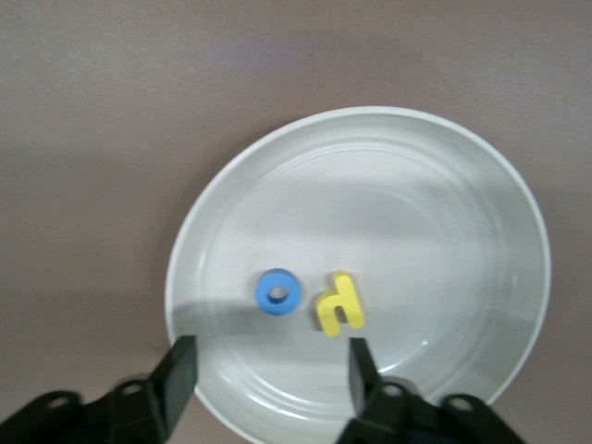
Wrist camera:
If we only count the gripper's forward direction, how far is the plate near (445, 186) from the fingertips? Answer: around 3.3 cm
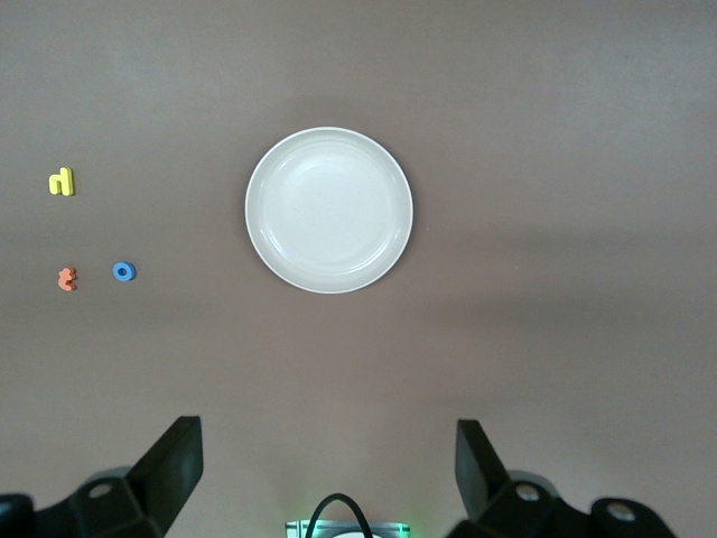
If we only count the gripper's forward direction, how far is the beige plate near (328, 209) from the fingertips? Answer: around 38.4 cm
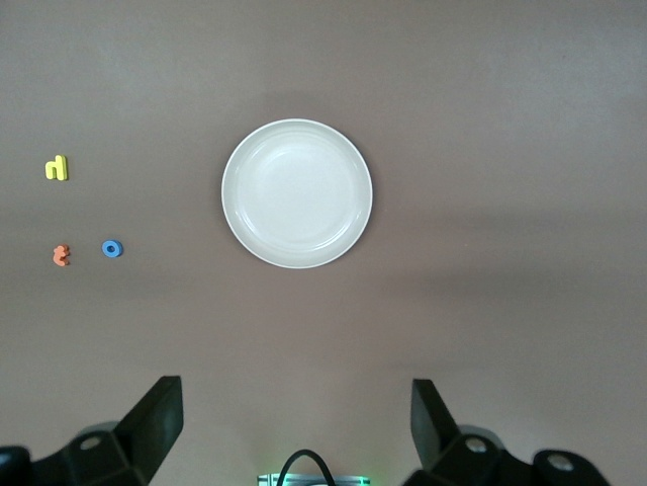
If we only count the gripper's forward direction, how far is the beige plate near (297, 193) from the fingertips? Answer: around 38.5 cm
